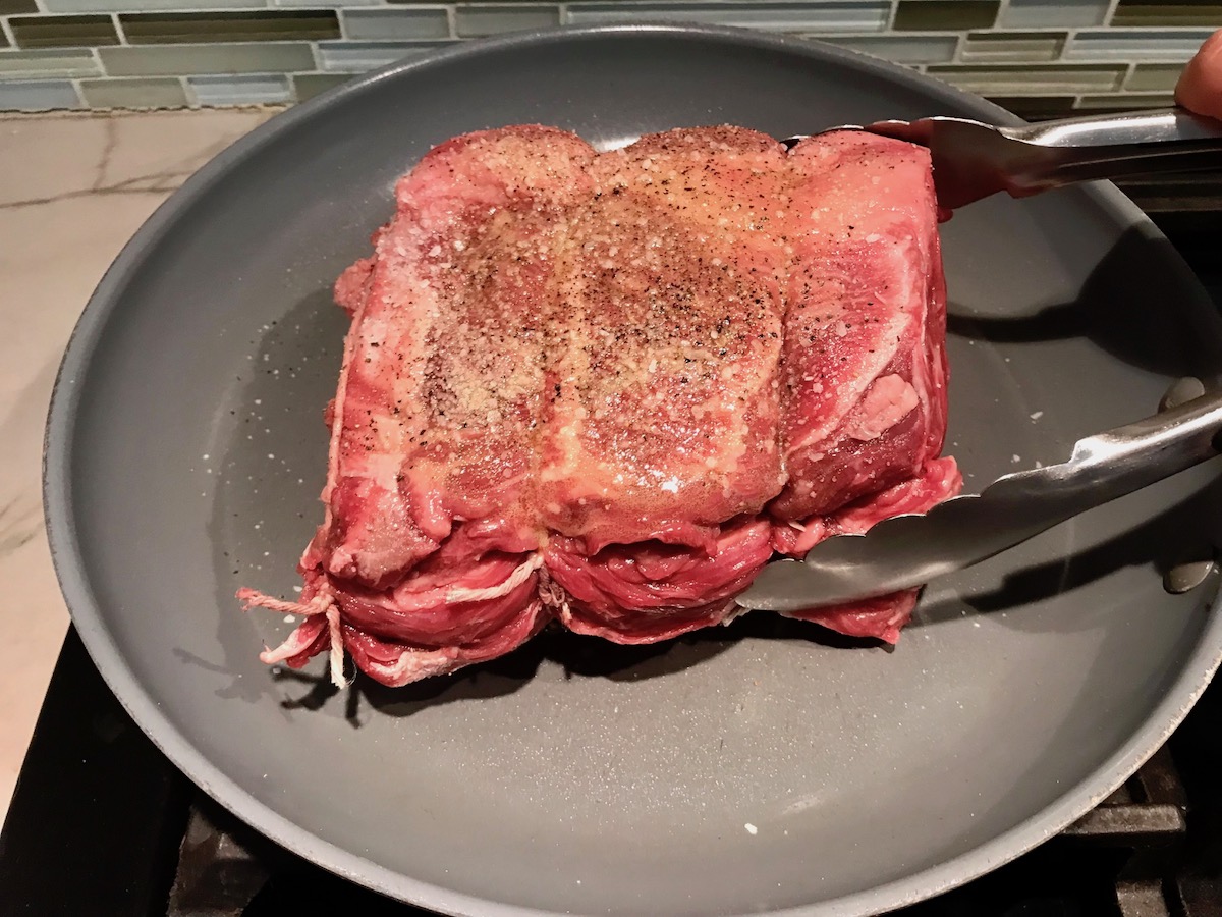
Q: The raw red meat is how far from the camera?
Options: 693 millimetres | 342 millimetres
A: 342 millimetres
Q: The green glass tile near 208,59 is how far from the camera?
Options: 1596 millimetres | 499 millimetres | 892 millimetres
A: 499 millimetres
Q: The spot at pixel 372,394 is how far from the camera?
Options: 3056 millimetres | 720 millimetres | 1483 millimetres | 349 millimetres
A: 349 millimetres
Q: The spot at pixel 567,589 is how far from the camera?
Options: 350 millimetres | 197 millimetres | 111 millimetres | 62 millimetres
A: 350 millimetres
Q: The spot at pixel 95,125 is how far from the camera?
Options: 852 millimetres | 521 millimetres
A: 521 millimetres
